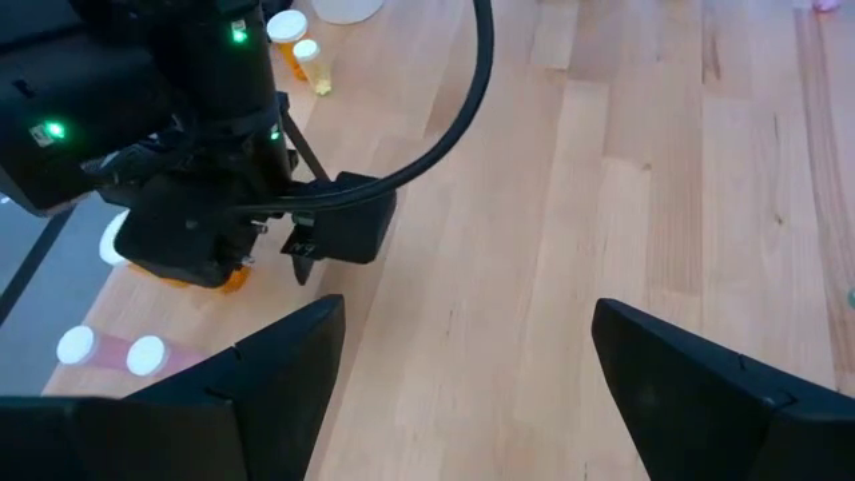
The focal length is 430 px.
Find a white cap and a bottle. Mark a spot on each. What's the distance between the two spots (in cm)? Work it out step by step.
White cap: pixel (75, 348), depth ≈ 30.1 cm
Bottle: pixel (307, 51), depth ≈ 46.6 cm
Offset in the image plane ≈ 30.5 cm
Depth offset = 46.6 - 30.1 = 16.5 cm
Total distance = √(offset in the image plane² + depth offset²) = √(30.5² + 16.5²) = 34.7 cm
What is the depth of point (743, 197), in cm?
40.3
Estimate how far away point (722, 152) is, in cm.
42.5
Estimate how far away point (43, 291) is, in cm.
142.7
